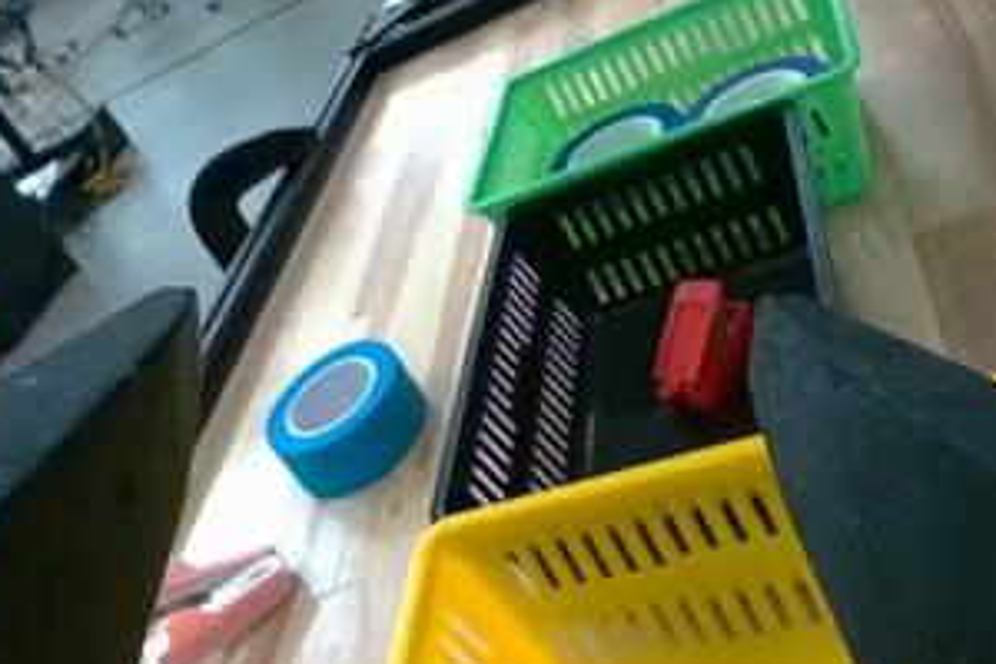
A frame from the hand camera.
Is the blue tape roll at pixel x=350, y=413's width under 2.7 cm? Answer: no
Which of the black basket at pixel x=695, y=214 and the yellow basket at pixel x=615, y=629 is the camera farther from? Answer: black basket
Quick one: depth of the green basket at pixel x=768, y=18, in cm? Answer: 45.4
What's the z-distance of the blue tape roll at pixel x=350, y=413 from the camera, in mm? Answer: 409
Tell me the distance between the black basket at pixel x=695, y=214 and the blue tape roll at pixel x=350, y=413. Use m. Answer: 0.148
